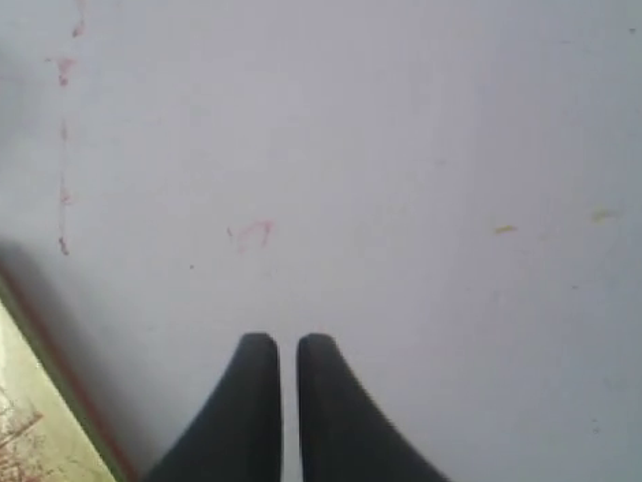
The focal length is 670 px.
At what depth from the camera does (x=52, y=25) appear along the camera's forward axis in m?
0.18

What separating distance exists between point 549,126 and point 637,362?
0.07m

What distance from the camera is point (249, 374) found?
0.10 m

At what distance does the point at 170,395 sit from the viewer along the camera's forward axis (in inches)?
7.75

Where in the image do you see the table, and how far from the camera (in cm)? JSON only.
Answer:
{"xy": [257, 232], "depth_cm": 18.6}

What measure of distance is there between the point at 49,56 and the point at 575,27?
5.43 inches

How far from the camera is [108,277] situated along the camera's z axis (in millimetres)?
192

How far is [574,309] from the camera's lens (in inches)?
7.17

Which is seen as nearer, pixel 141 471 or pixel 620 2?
pixel 620 2

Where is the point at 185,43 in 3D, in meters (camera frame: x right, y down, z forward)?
(-0.037, -0.053, 0.179)

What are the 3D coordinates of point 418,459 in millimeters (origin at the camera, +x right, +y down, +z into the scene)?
(11, 26, 81)

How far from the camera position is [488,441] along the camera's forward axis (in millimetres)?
191

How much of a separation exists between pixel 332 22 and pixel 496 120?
49 millimetres

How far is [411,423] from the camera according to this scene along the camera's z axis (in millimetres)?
192

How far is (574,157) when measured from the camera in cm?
17.5

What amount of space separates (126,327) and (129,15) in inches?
3.45
